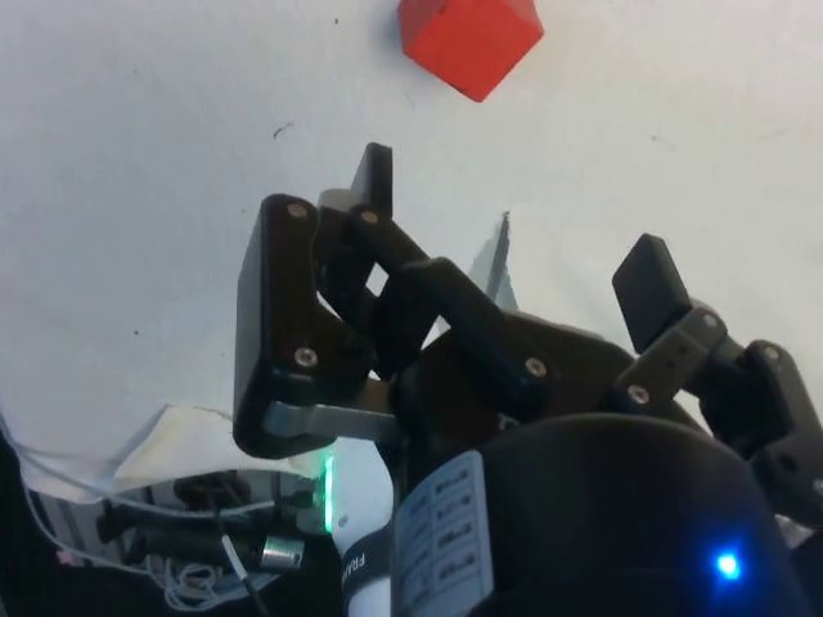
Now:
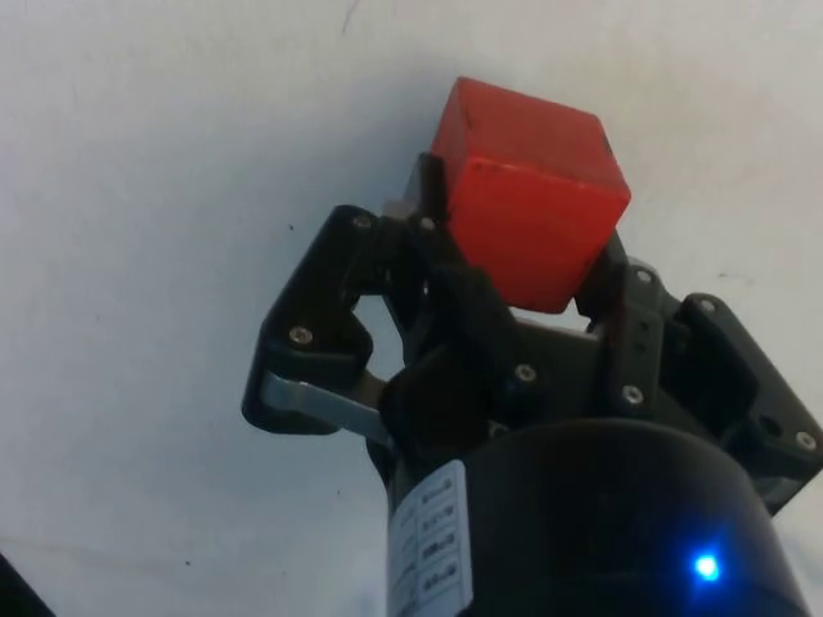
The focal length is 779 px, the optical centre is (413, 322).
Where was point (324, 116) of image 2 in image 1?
out of view
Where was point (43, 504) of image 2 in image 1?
[13, 251]
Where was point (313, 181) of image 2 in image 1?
out of view
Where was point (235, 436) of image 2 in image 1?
[223, 213]
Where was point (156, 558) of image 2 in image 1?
[107, 323]
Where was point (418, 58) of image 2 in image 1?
out of view
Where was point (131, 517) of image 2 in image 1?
[97, 278]
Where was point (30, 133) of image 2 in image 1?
out of view
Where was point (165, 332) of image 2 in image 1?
[192, 98]
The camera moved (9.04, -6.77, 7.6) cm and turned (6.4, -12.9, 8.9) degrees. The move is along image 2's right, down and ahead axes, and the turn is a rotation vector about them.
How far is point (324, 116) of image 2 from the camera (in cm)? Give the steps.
Match in image 1: out of view, so can't triangulate
Depth ≈ 32.0 cm
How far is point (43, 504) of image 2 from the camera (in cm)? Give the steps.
Match in image 1: (13, 251)
Lens distortion: small
With the camera's turn undone = (13, 251) rotated by (-6.4, 12.9, -8.9) degrees = (215, 385)
Disparity in x = 215 − 43 = 172 px
Pixels from centre = 215 − 413 = -198 px
Depth = (focal length × move right − pixels from centre × move ahead) ÷ disparity = (779 × 9.04 − (-198) × 7.6) ÷ 172 = (7042.16 − (-1504.8)) ÷ 172 = 8546.96 ÷ 172 = 49.7 cm
